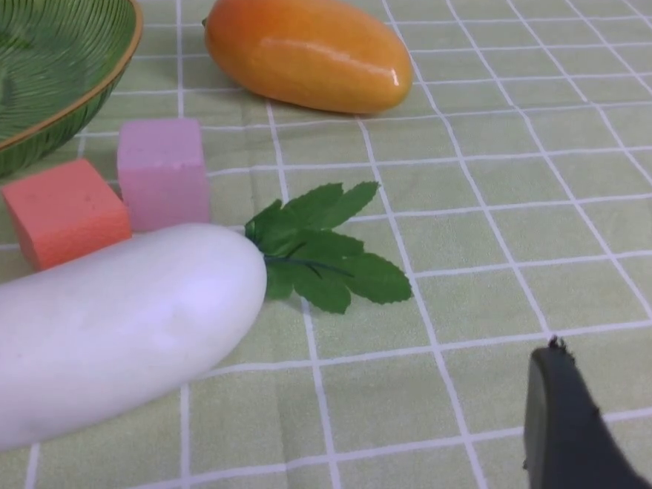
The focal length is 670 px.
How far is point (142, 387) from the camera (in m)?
0.221
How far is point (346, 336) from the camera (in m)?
0.266
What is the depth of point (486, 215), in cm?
32.7
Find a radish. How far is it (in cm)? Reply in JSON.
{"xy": [61, 341], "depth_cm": 19.8}
